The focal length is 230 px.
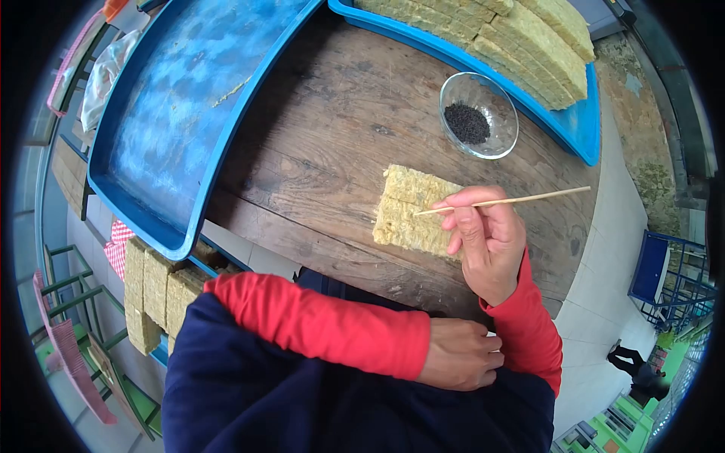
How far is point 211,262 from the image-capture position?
1.377 feet

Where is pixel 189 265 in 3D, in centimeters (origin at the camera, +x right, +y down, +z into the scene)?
(-36.7, 7.3, 36.3)

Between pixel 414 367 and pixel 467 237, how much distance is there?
0.116 metres

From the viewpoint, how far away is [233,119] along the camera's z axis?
15.7 cm

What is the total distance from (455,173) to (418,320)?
0.155m

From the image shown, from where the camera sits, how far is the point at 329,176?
221mm

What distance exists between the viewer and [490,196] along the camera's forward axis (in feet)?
0.488

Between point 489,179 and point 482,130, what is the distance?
57mm

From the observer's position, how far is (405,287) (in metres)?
0.241

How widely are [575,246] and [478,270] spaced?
0.843ft

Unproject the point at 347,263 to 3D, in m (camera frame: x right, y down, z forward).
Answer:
(-0.022, 0.034, 0.232)

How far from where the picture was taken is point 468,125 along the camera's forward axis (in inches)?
8.59

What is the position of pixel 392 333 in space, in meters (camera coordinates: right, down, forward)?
(0.019, 0.086, 0.178)

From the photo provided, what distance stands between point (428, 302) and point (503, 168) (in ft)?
0.594

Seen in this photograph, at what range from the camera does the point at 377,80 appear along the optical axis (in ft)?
0.700

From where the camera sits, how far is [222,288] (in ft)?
0.623

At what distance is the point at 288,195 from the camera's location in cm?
21.8

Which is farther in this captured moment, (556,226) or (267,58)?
(556,226)

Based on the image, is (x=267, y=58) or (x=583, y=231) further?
(x=583, y=231)

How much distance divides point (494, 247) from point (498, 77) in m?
0.176
